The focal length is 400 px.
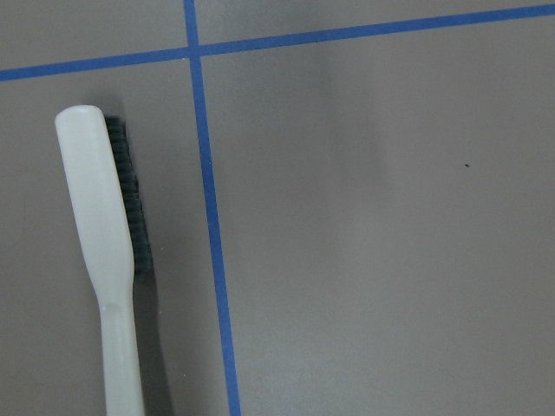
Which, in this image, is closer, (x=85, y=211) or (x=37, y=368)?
(x=85, y=211)

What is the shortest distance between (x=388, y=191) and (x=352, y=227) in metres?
0.046

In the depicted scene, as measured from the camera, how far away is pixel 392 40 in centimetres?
36.6

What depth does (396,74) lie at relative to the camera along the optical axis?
365 mm

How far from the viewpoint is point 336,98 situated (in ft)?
1.195

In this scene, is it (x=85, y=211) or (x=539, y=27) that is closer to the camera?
(x=85, y=211)

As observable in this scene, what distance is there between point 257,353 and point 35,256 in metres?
0.218

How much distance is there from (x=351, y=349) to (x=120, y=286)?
0.667 ft

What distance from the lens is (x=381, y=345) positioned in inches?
14.06

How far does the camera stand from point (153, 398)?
35.6 centimetres

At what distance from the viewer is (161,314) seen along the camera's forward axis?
359mm

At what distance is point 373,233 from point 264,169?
11.4 cm

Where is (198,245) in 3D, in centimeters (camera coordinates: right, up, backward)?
(-7.2, -3.5, -36.0)

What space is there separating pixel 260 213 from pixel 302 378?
0.151 metres

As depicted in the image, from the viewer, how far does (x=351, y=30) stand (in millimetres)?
366

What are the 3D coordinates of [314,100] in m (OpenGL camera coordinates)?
(0.032, 0.097, -0.364)

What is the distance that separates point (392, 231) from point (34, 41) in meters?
0.371

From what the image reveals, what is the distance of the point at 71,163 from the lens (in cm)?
30.9

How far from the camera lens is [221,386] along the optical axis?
0.356 m

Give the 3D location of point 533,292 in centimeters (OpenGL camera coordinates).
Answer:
(22.8, -7.7, -35.8)
